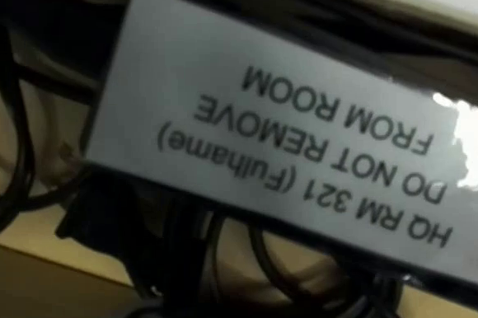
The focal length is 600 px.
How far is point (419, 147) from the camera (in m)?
0.133
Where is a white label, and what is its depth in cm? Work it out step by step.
Position in the image: (247, 122)
Edges: (300, 228), (354, 67)
Size in pixels = √((354 − 300)² + (228 − 67)²) = 170 px
Physical size ≈ 3.8 cm
Depth = focal length × physical size ÷ size in pixels = 600 × 3.8 ÷ 170 = 13.4 cm
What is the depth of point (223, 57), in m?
0.126
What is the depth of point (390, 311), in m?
0.186
